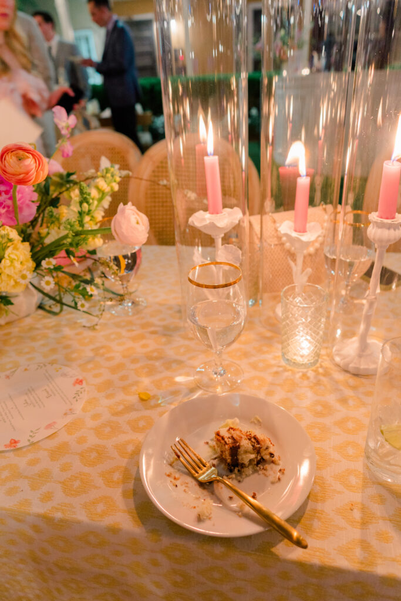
**Question:** need width of the stemmed wine glass near (217, 320)
Use inches. Tell me briefly.
**Answer:** The stemmed wine glass near (217, 320): about 2.8 inches.

**Question:** Can you estimate how wide the pink taper candle near (212, 176) actually is, in inches? Tell me briefly.
**Answer:** 0.8 inches or so.

**Question:** how long is the thing, the gold fork
Use inches. Tell me briefly.
**Answer:** Estimated 7.1 inches.

**Question:** What is the maximum extent of the stemmed wine glass near (217, 320), in inches? Tell me briefly.
**Answer:** 6.5 inches, roughly.

**Question:** Which is at a greater distance from the camera, the white ceramic candlestick near (299, 252) or the stemmed wine glass near (217, 320)? Tell me briefly.
**Answer:** Probably the white ceramic candlestick.

